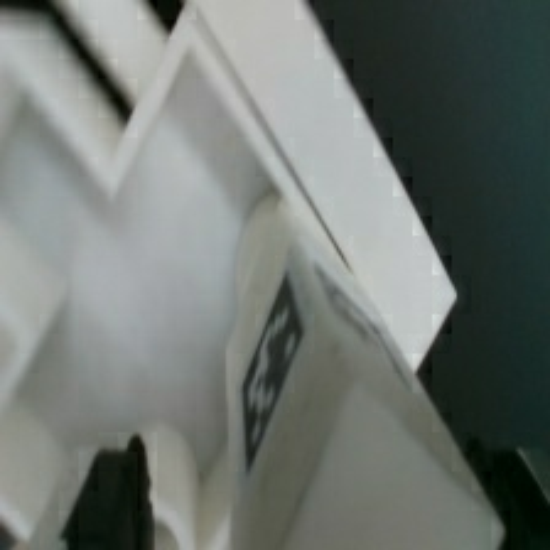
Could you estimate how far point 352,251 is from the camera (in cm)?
11.4

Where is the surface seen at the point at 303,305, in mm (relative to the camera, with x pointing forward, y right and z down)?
(73, 5, 4)

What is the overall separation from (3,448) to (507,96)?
187mm

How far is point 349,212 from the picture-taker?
0.112 m

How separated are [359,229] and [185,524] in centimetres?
7.5

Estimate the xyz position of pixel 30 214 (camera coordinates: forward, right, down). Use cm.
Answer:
(12.5, -8.0, -1.0)

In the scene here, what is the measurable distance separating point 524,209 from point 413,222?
2.69 inches

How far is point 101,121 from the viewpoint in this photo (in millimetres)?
110

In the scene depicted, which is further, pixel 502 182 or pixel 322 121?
pixel 502 182

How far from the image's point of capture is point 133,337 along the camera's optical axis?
137 mm

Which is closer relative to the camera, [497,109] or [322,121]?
[322,121]

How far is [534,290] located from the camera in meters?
0.161

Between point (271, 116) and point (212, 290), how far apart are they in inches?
1.92

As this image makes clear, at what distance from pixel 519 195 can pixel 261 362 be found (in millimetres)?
123

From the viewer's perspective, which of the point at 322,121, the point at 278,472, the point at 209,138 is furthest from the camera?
the point at 209,138

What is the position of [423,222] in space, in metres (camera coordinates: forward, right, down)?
(0.148, 0.055, -0.010)

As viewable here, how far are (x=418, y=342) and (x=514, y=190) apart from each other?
0.206 feet

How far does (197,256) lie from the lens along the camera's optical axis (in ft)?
0.444

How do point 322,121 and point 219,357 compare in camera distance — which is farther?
point 219,357

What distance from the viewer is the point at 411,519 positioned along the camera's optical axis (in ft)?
0.181

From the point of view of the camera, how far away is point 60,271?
0.425 feet

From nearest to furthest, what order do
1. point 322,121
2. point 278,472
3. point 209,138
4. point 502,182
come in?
point 278,472
point 322,121
point 209,138
point 502,182

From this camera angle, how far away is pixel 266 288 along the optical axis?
9.5 centimetres
